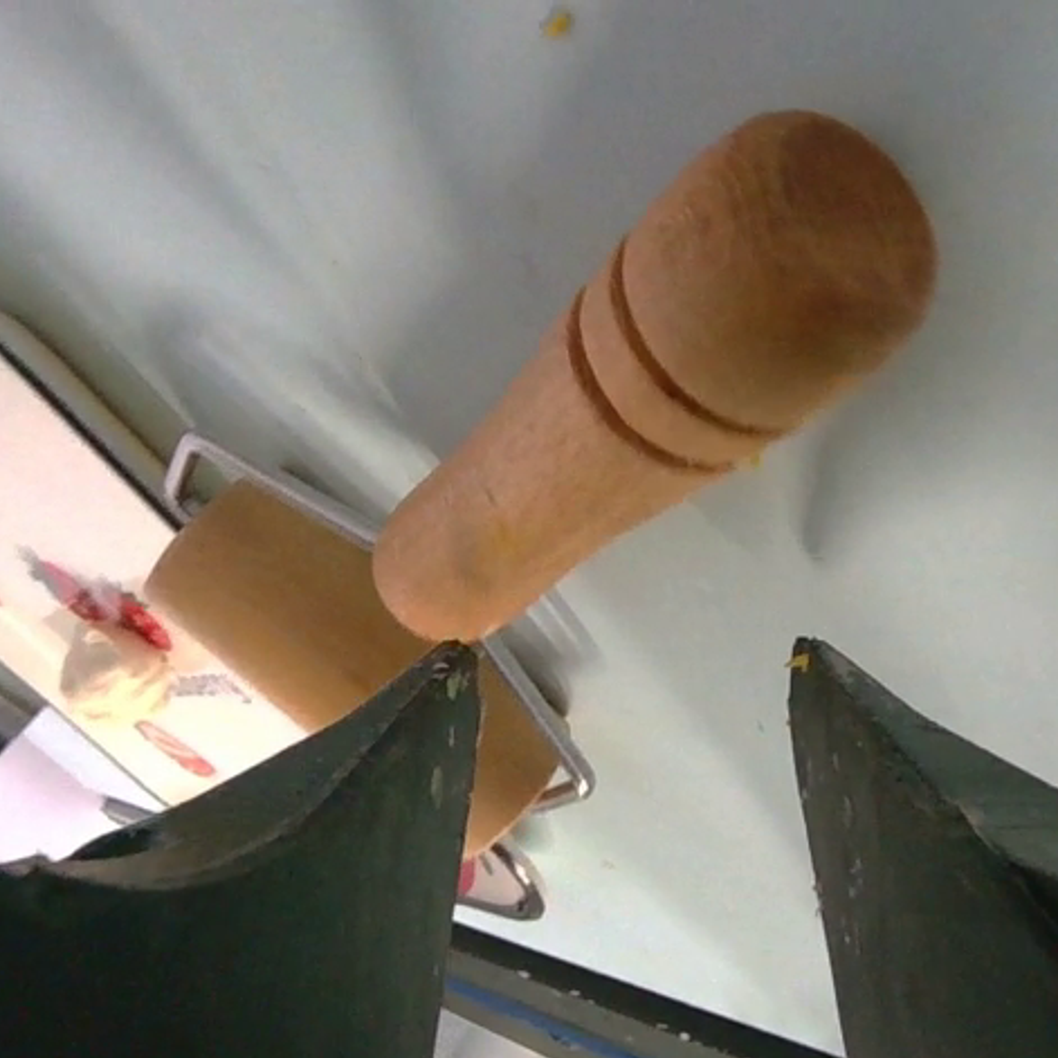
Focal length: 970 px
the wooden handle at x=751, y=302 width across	2.8 centimeters.
